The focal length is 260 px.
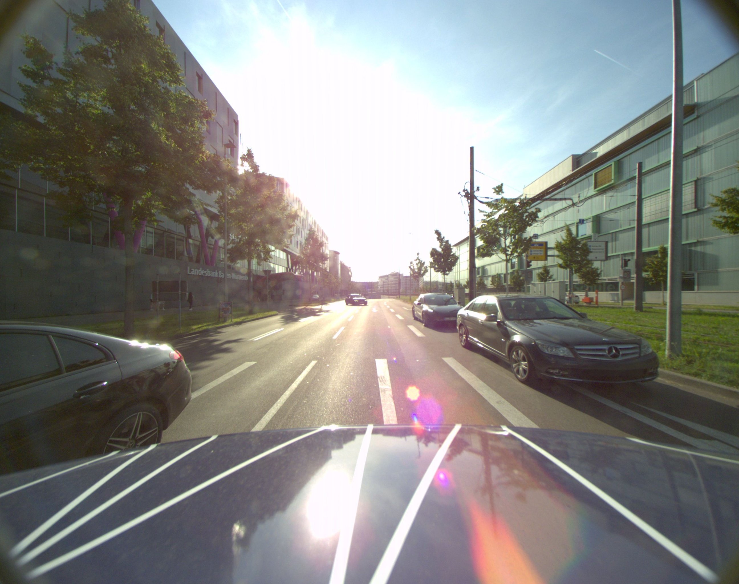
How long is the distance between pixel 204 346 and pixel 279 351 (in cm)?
322

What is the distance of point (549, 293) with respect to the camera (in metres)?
24.0

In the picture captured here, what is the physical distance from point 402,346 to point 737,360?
724 centimetres

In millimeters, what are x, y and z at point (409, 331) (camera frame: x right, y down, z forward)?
(1605, 1528, 10824)

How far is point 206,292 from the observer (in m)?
31.1

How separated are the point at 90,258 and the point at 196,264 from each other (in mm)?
11017

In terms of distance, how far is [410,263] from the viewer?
33684mm

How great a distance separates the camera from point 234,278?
3703 centimetres

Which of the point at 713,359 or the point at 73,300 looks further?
the point at 73,300

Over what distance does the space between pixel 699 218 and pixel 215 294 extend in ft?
191

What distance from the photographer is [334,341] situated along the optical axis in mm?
9141

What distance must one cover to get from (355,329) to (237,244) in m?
14.7

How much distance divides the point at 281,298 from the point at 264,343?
50.6 metres

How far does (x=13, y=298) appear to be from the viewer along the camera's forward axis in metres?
14.3

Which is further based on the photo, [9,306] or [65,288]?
[65,288]

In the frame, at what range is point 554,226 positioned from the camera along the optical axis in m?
53.8

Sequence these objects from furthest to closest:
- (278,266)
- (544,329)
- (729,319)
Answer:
(278,266)
(729,319)
(544,329)

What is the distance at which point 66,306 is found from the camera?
1678 cm

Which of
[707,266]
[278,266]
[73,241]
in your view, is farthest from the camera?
[278,266]

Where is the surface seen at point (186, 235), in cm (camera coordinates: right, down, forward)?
(-2083, -664, 2924)

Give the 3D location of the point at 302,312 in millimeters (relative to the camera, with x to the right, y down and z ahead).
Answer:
(-6058, 1584, 23111)

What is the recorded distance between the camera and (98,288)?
1883 cm

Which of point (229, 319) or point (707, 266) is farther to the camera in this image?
point (707, 266)
